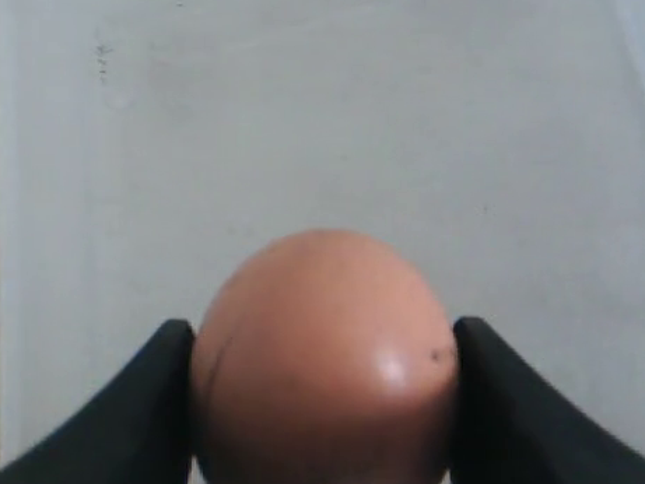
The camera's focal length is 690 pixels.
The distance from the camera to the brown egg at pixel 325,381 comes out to 0.095 m.
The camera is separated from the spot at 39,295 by 0.310 m.
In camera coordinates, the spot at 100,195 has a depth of 0.312 m.
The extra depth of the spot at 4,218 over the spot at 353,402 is 0.228 m.
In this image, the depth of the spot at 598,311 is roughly 0.248 m.
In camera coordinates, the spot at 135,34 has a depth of 0.324 m.
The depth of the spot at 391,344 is 0.098 m.
